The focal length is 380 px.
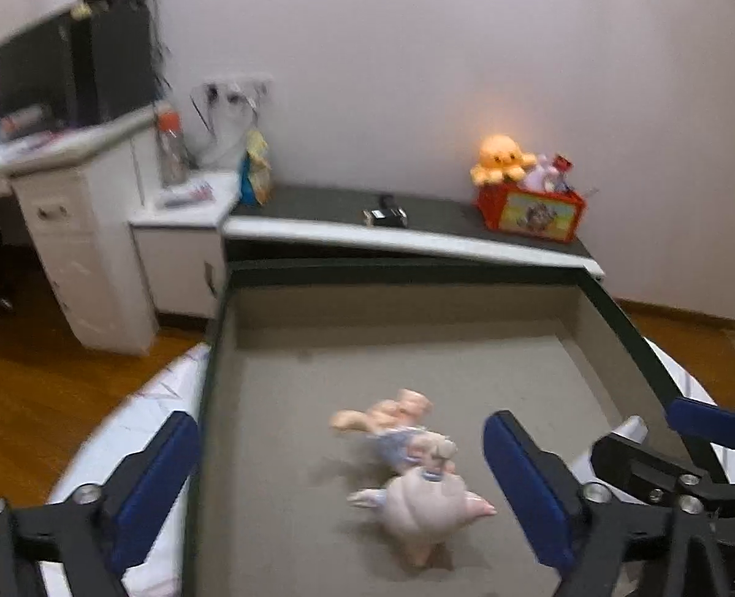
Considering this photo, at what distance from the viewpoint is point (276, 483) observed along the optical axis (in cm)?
17.3

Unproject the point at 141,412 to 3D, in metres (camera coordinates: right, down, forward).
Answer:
(-0.139, 0.070, 0.196)

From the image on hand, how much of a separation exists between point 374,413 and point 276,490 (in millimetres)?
65

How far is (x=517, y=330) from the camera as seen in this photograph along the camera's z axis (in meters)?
0.282

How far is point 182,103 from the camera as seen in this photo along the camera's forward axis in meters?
1.057

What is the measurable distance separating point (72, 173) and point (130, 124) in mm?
259

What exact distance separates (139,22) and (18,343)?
1.262 m

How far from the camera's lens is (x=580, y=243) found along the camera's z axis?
1150 mm

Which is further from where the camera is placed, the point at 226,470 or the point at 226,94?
the point at 226,94

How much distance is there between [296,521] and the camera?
0.519 feet

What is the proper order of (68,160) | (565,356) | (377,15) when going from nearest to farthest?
1. (565,356)
2. (68,160)
3. (377,15)

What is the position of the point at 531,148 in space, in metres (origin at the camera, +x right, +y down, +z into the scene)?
(0.579, -0.521, 1.158)

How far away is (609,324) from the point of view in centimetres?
24.2

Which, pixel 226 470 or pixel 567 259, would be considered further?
pixel 567 259

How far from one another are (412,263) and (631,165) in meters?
1.439

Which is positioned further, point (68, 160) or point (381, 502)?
point (68, 160)

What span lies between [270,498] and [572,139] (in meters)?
1.405

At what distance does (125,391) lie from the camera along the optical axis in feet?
3.169

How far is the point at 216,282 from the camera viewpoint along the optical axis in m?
1.074

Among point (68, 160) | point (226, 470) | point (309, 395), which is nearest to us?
point (226, 470)

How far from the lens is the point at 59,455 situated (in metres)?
0.741

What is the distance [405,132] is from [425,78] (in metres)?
0.197

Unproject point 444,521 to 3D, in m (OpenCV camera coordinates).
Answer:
(0.033, 0.089, 0.132)
